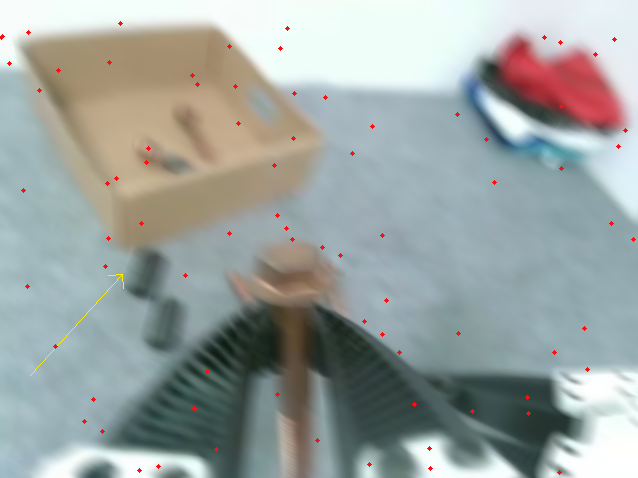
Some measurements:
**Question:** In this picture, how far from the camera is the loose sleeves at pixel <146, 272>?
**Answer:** 331mm

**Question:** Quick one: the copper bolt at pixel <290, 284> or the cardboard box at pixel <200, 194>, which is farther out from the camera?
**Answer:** The cardboard box

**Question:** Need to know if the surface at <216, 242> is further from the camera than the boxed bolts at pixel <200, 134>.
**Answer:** No

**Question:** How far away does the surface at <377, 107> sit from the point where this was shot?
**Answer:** 611mm

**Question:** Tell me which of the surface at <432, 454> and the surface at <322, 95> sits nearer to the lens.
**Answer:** The surface at <432, 454>

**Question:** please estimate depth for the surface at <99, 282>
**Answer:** 331mm

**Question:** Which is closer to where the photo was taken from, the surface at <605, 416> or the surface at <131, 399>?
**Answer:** The surface at <605, 416>

